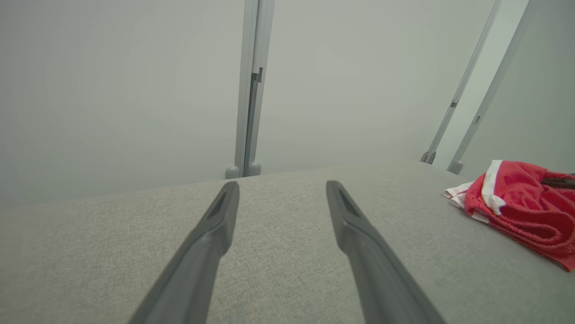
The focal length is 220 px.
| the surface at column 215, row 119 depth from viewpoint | 54.0cm |
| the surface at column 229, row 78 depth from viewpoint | 51.1cm |
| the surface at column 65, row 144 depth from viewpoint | 41.2cm |
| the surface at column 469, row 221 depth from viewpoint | 30.9cm |
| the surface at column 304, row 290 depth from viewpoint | 17.1cm |
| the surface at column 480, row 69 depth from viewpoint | 91.9cm |
